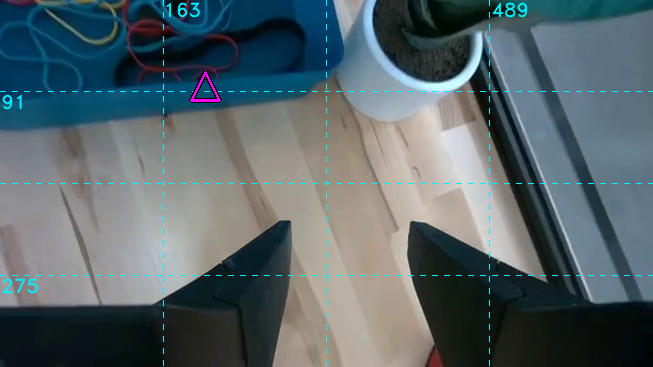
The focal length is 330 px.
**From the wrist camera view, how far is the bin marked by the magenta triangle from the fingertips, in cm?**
15.5 cm

